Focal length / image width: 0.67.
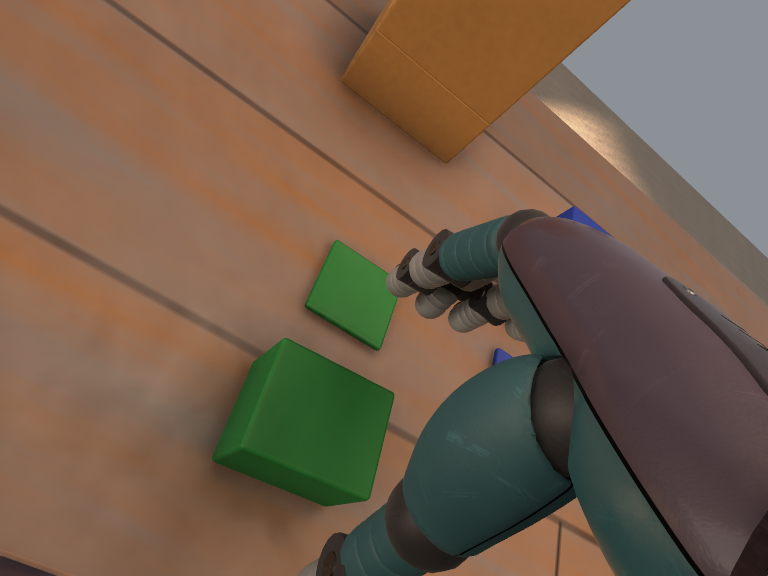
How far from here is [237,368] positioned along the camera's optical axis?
0.25 m

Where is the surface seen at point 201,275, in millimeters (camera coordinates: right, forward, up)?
(-90, 257, 6)

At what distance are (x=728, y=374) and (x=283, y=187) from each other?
0.26m

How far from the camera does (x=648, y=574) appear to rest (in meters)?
0.07

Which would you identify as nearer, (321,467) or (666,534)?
(666,534)

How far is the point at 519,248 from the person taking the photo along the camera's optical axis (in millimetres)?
124

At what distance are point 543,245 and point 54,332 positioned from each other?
0.20m

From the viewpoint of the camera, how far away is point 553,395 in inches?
3.67

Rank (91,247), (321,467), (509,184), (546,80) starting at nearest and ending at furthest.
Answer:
(321,467) < (91,247) < (509,184) < (546,80)

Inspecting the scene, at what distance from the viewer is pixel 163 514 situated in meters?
0.21

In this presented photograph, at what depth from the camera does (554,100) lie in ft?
7.64

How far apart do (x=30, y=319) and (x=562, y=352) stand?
208 millimetres

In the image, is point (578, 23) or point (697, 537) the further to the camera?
point (578, 23)

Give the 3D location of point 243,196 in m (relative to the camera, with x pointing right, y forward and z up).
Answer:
(-0.077, 0.288, 0.050)

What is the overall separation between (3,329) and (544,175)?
1.370 feet

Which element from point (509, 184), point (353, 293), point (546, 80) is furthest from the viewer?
point (546, 80)

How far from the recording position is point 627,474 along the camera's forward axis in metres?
0.07

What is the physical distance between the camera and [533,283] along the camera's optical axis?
0.371ft

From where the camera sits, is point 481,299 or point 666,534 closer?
point 666,534

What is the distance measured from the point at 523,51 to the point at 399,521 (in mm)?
292

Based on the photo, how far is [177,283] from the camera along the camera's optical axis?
0.815 ft

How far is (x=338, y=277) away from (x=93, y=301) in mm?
122

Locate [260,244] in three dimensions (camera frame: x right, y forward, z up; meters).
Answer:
(-0.067, 0.282, 0.023)
